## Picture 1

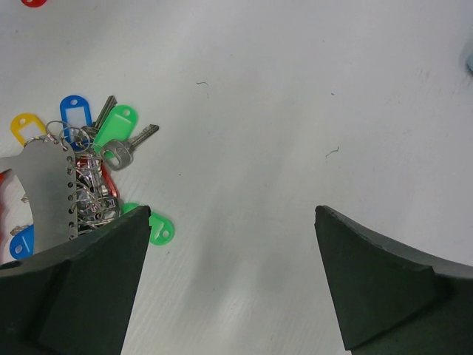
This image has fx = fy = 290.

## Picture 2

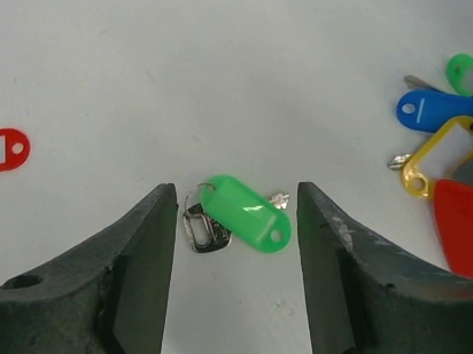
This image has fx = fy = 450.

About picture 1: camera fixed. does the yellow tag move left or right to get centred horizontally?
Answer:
right
